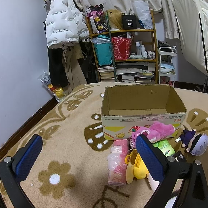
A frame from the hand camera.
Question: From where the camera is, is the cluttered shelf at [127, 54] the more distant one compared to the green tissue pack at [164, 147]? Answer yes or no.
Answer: yes

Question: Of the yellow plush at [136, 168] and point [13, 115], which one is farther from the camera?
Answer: point [13, 115]

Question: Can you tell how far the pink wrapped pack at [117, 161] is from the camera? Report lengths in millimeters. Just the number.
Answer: 257

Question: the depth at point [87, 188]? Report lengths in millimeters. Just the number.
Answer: 219

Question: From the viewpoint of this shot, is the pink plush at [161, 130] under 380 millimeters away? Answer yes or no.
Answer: yes

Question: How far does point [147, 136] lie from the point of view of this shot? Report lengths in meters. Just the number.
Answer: 0.224

